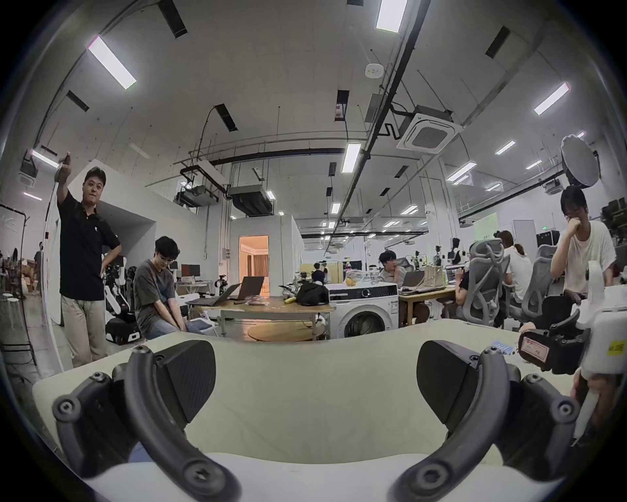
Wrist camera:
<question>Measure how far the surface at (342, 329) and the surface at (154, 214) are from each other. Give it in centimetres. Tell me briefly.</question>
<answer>About 518 cm.</answer>
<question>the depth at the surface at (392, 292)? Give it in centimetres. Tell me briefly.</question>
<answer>143 cm.</answer>
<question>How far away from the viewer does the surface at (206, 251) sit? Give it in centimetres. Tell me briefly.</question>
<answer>562 cm from the camera.</answer>
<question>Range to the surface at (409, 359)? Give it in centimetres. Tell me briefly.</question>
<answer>66 cm, roughly.</answer>
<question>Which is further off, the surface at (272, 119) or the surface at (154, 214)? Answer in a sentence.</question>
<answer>I think the surface at (272, 119).</answer>
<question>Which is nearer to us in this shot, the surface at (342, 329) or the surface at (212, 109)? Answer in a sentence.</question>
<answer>The nearer one is the surface at (342, 329).</answer>
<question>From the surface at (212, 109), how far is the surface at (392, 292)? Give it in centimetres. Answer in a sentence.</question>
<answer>They're about 581 cm apart.</answer>
